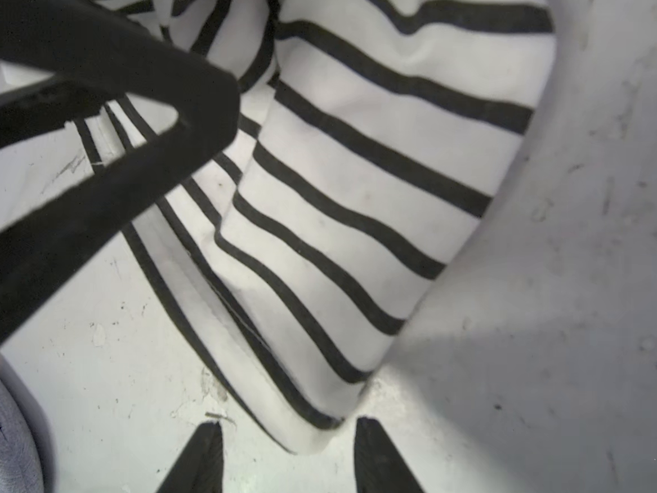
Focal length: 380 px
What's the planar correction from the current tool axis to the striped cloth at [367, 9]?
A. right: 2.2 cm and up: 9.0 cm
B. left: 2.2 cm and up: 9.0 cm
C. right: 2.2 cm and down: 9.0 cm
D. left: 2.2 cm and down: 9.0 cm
A.
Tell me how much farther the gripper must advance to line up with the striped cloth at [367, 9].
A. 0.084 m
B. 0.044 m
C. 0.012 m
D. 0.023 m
B.
